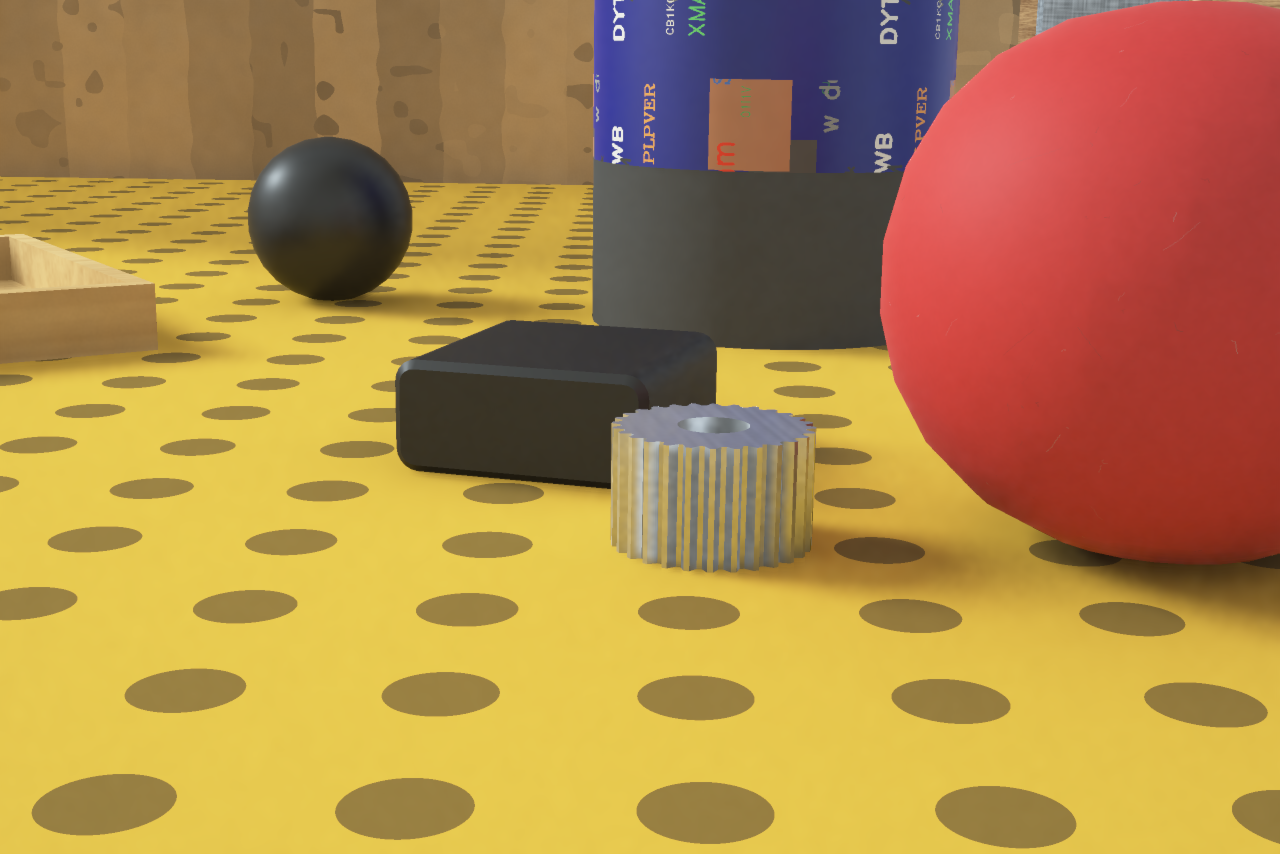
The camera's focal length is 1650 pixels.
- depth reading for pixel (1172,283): 0.19 meters
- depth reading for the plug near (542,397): 0.25 meters
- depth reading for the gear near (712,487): 0.21 meters
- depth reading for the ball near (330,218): 0.41 meters
